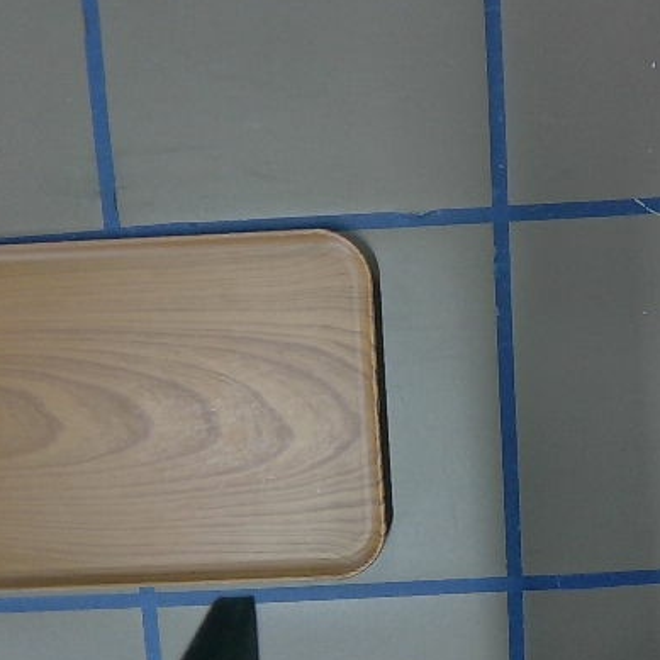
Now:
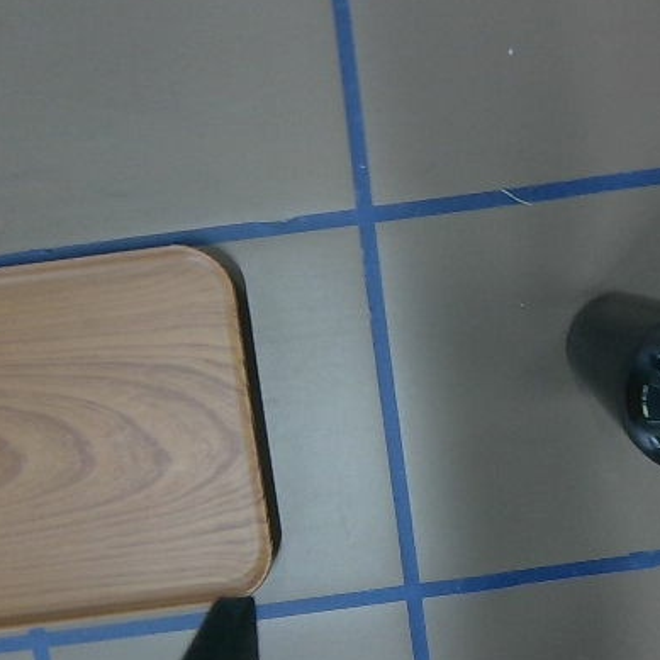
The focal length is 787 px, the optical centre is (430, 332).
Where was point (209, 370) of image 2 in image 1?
[338, 352]
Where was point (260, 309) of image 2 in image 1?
[391, 297]
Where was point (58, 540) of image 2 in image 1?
[177, 505]
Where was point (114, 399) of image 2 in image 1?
[244, 373]
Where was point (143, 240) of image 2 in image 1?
[286, 222]
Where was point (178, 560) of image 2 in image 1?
[290, 534]
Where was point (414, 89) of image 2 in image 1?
[559, 96]
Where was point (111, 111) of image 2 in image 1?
[267, 97]
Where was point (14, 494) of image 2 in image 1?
[139, 457]
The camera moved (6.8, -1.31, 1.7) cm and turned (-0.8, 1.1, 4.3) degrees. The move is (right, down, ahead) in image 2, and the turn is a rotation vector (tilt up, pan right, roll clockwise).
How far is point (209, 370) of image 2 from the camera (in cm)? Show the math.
Match in image 1: (338, 352)
Lens distortion: small
Without the rotation = (338, 352) rotated by (0.8, -1.1, -4.3) degrees = (324, 348)
Disparity in x = 324 - 209 = 115 px
Pixels from centre = 324 - 430 = -106 px
Depth = (focal length * move right - pixels from centre * move ahead) / disparity = (787 * 6.8 - (-106) * 1.7) / 115 = (5351.6 - (-180.2)) / 115 = 5531.8 / 115 = 48.1 cm
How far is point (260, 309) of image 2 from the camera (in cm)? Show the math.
Match in image 1: (391, 297)
Lens distortion: small
Without the rotation = (391, 297) rotated by (0.8, -1.1, -4.3) degrees = (373, 290)
Disparity in x = 373 - 260 = 113 px
Pixels from centre = 373 - 430 = -57 px
Depth = (focal length * move right - pixels from centre * move ahead) / disparity = (787 * 6.8 - (-57) * 1.7) / 113 = (5351.6 - (-96.9)) / 113 = 5448.5 / 113 = 48.2 cm
